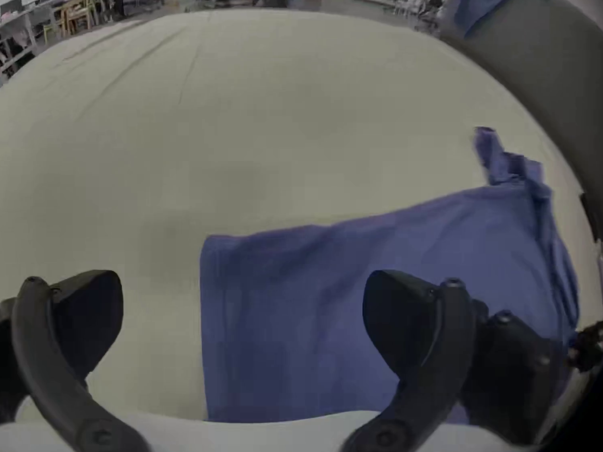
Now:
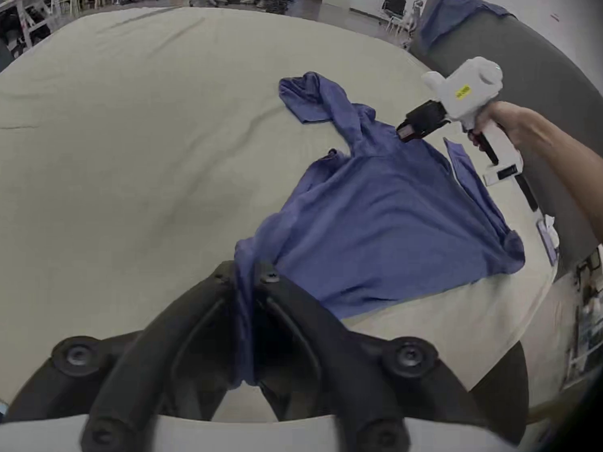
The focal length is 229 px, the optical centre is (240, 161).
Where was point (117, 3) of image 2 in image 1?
[111, 21]
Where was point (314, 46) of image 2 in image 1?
[343, 48]
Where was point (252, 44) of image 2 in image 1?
[250, 56]
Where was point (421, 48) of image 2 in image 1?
[456, 35]
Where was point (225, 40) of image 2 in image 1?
[208, 55]
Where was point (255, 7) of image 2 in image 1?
[254, 6]
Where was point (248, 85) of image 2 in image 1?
[246, 159]
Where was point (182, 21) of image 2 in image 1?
[153, 35]
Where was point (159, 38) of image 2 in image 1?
[112, 68]
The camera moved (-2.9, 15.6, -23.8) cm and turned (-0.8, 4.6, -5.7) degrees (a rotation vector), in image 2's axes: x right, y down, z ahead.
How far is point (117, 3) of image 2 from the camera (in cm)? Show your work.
Match in image 1: (111, 21)
Lens distortion: too large to triangulate
Depth ≈ 340.3 cm
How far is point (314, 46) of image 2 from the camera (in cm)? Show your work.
Match in image 1: (343, 48)
Lens distortion: too large to triangulate
Depth ≈ 72.6 cm
